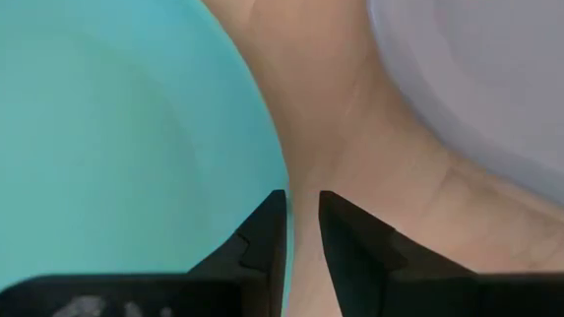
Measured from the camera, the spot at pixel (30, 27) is 12.9 cm away.
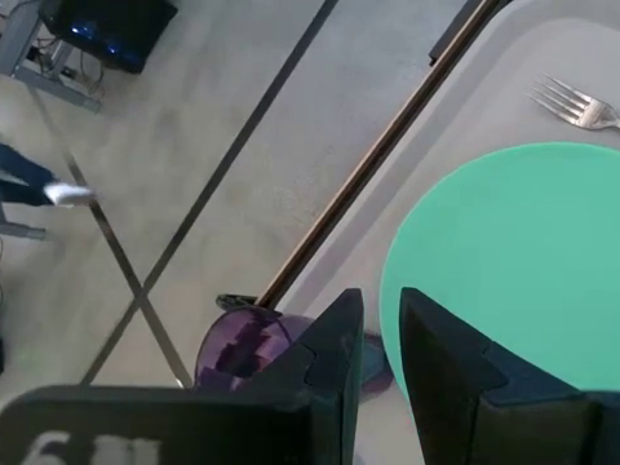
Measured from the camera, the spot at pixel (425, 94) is 39.1 cm away.
